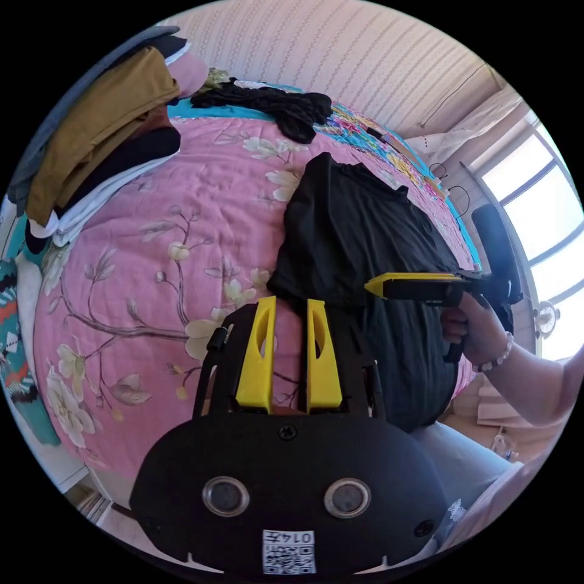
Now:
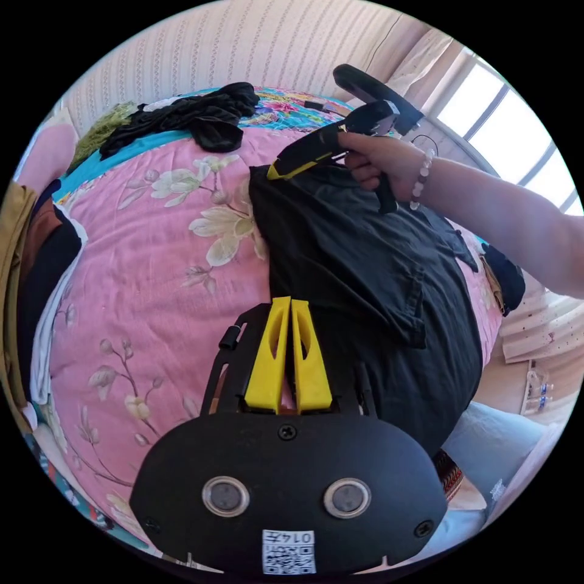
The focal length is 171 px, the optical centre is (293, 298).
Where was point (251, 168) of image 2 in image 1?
[315, 159]
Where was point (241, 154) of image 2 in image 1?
[310, 148]
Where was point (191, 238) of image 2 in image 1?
[265, 180]
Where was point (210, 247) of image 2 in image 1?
[277, 188]
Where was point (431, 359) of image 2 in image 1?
[410, 334]
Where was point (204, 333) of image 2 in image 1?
[257, 228]
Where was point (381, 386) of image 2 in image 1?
[366, 322]
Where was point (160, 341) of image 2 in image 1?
[225, 220]
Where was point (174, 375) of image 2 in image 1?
[225, 241]
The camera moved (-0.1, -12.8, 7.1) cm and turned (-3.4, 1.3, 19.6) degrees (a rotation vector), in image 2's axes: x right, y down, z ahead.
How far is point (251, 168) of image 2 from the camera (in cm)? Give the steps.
In image 1: (315, 159)
Lens distortion: too large to triangulate
Depth ≈ 24.8 cm
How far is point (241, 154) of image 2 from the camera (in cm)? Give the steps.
In image 1: (310, 148)
Lens distortion: too large to triangulate
Depth ≈ 26.0 cm
